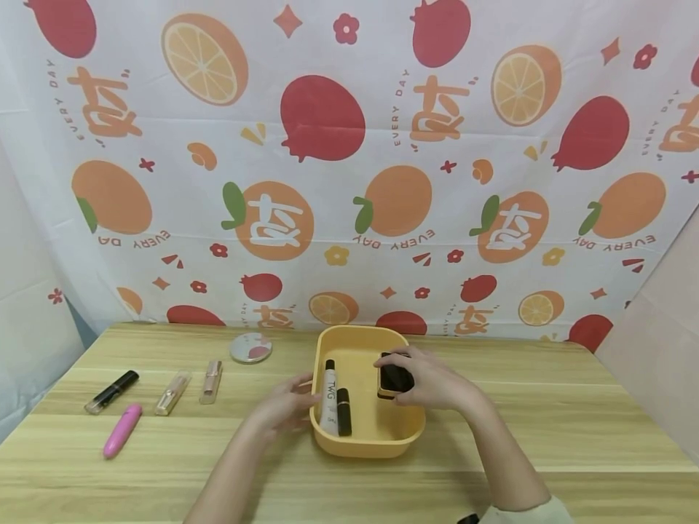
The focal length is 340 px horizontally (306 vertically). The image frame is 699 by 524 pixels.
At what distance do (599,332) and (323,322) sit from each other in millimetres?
592

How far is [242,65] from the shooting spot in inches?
16.60

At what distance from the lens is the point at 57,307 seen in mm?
557

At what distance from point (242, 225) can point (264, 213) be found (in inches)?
1.74

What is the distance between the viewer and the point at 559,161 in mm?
541

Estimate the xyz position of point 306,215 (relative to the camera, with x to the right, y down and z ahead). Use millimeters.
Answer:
(-68, -82, 547)

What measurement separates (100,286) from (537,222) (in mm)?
796

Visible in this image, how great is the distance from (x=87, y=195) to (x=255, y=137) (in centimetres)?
27.8

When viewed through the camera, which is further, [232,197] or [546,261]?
[546,261]

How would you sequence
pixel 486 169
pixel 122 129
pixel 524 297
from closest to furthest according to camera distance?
pixel 122 129, pixel 486 169, pixel 524 297

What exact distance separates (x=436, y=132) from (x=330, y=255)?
0.27 metres

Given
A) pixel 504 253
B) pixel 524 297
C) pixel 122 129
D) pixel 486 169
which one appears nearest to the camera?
pixel 122 129

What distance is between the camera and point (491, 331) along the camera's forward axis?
0.76m

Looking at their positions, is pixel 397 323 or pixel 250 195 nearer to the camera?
pixel 250 195

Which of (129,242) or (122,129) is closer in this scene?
(122,129)

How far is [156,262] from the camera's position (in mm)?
589

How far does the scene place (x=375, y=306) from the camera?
678mm

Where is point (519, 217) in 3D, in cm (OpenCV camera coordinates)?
(29.8, -8.6, 59.7)

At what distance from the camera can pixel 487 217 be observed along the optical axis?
1.903 feet

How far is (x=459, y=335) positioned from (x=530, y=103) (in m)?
0.51

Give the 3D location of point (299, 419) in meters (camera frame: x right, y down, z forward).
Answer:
(-0.075, 0.261, 0.514)

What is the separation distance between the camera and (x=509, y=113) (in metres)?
0.48

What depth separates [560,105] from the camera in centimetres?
48.3
